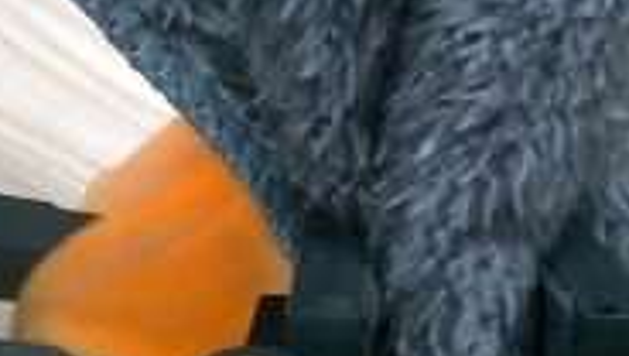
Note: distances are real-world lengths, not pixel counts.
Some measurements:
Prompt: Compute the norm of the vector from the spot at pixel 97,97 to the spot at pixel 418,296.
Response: approx. 20 cm

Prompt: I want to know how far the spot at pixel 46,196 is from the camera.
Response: approx. 24 cm

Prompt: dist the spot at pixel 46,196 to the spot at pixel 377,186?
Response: approx. 18 cm

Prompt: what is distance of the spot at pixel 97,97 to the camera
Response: approx. 26 cm

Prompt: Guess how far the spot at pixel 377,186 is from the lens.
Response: approx. 9 cm

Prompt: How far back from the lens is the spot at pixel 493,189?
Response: approx. 8 cm

